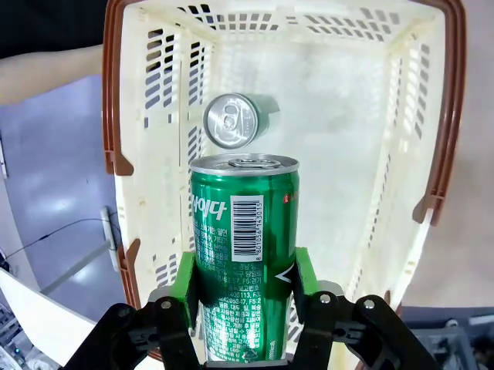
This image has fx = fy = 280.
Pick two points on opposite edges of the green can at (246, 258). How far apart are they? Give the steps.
Real span ~ 4.6 cm
Endpoints: (196, 258), (294, 258)
Span in pixels = 294 - 196 = 98 px
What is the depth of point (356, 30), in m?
0.230
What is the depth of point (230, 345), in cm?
12.4
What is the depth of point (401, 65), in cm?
23.9
